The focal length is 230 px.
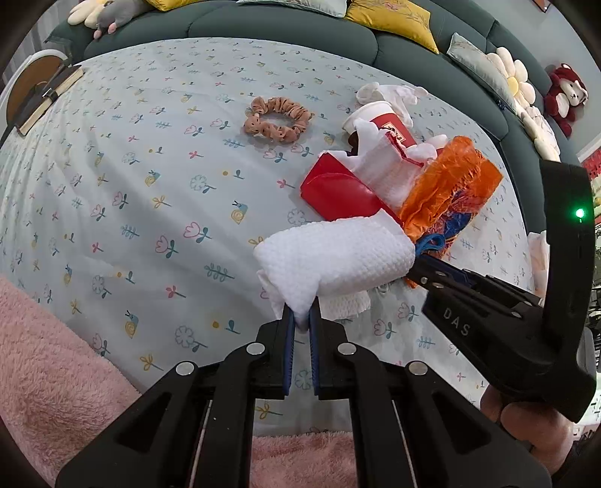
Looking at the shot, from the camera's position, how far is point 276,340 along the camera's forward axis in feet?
0.275

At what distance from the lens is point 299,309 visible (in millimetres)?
111

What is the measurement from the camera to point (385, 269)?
0.422 ft

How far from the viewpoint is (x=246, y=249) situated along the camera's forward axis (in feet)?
0.596

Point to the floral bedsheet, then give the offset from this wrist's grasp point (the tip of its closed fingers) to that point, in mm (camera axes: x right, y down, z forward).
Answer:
(150, 169), offset (-151, -110, 57)

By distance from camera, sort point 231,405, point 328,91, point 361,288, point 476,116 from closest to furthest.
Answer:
point 231,405 < point 361,288 < point 328,91 < point 476,116

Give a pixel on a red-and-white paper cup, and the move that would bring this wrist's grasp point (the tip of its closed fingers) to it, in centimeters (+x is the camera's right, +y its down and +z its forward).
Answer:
(383,120), offset (9.2, -17.3, 9.0)

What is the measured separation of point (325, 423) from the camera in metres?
0.144

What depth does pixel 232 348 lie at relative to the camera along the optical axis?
6.06 inches

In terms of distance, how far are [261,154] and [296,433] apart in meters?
0.254

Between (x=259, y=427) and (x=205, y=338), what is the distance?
0.271ft

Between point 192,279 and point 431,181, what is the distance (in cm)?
21.0

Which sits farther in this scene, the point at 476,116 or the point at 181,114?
the point at 476,116

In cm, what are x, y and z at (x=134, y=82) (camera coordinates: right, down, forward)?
(-27.0, -26.2, 23.0)

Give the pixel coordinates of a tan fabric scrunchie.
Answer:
[278,120]

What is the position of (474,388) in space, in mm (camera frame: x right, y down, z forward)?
(201, 167, 172)

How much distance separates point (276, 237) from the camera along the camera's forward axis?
13.0cm

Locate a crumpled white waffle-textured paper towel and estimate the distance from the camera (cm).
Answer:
(334, 259), 12.4 cm

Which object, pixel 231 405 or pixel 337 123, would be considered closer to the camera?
pixel 231 405

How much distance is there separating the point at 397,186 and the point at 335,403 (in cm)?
18.8

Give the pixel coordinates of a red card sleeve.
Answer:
[338, 192]

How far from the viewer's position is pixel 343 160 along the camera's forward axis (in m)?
0.187
